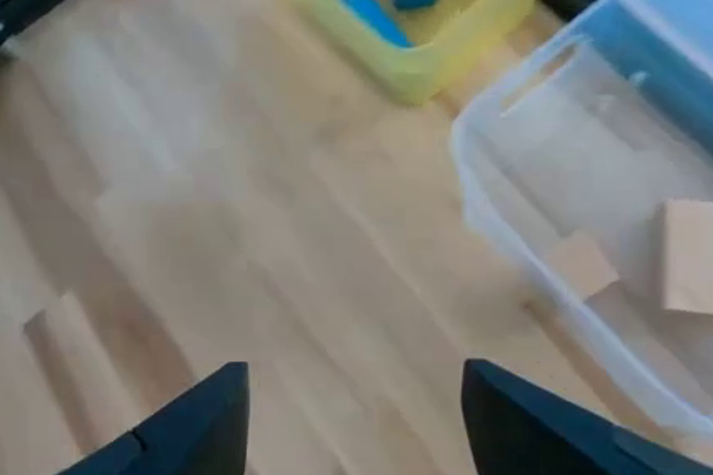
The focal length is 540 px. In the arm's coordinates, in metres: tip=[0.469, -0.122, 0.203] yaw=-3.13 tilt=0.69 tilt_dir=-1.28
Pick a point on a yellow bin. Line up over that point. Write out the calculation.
Yellow bin: at (450, 29)
Going straight down, the gripper lands at: (411, 429)
Error right in the image ≈ 0.038 m
Error up in the image ≈ 0.223 m
Image right, in the arm's axes = (cos(yaw), sin(yaw)) = (cos(-3.13), sin(-3.13)) = (-1.000, -0.012)
Image up, in the arm's axes = (-sin(yaw), cos(yaw)) = (0.012, -1.000)
Move = error right × image right + error up × image up = 0.038 × (-1.000, -0.012) + 0.223 × (0.012, -1.000) = (-0.035, -0.223) m
Target = tip + move = (0.469, -0.122) + (-0.035, -0.223) = (0.434, -0.345) m
Distance to move = √((-0.035)² + (-0.223)²) = 0.226 m
Lined up to begin with (within 0.02 m)? 0.226 ≥ 0.02, so no
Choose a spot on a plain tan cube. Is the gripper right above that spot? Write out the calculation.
Plain tan cube: at (693, 219)
Going straight down, the gripper lands at: (411, 429)
Error right in the image ≈ 0.154 m
Error up in the image ≈ 0.106 m
Image right, in the arm's axes = (cos(yaw), sin(yaw)) = (cos(-3.13), sin(-3.13)) = (-1.000, -0.012)
Image up, in the arm's axes = (-sin(yaw), cos(yaw)) = (0.012, -1.000)
Move = error right × image right + error up × image up = 0.154 × (-1.000, -0.012) + 0.106 × (0.012, -1.000) = (-0.153, -0.108) m
Target = tip + move = (0.469, -0.122) + (-0.153, -0.108) = (0.316, -0.230) m
Distance to move = √((-0.153)² + (-0.108)²) = 0.187 m
Lined up (within 0.02 m)? 0.187 ≥ 0.02, so no
